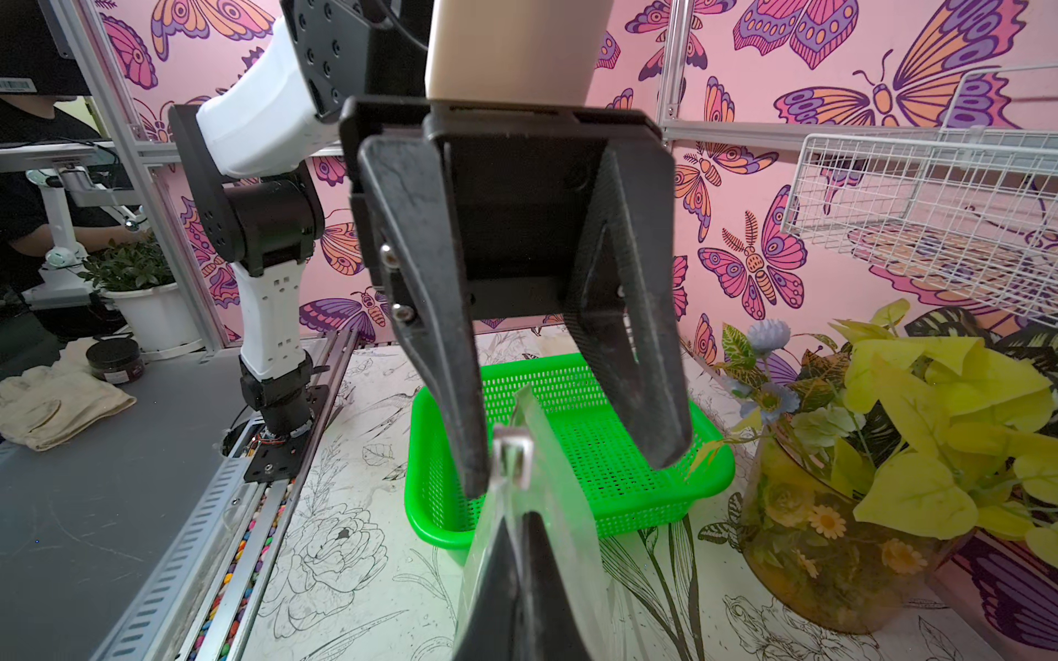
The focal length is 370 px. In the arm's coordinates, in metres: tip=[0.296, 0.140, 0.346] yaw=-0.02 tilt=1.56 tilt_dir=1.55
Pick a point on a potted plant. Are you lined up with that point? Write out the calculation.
Potted plant: pixel (923, 389)
Spot straight below the gripper: below the picture
Gap right in the picture ≈ 0.270 m
Gap up in the picture ≈ 0.143 m
Picture right, in the arm's axes = (cos(yaw), sin(yaw)) = (cos(-0.02), sin(-0.02)) = (1.000, -0.020)
Picture up, in the arm's axes = (-sin(yaw), cos(yaw)) = (0.020, 1.000)
Move = gap right × picture right + gap up × picture up = 0.270 × (1.000, -0.020) + 0.143 × (0.020, 1.000) = (0.273, 0.138) m
New position = tip + move = (0.296, 0.140) + (0.273, 0.138) = (0.569, 0.278) m
Length of the move = √(0.273² + 0.138²) = 0.306 m
Lined up (within 0.02 m)? 0.306 ≥ 0.02, so no
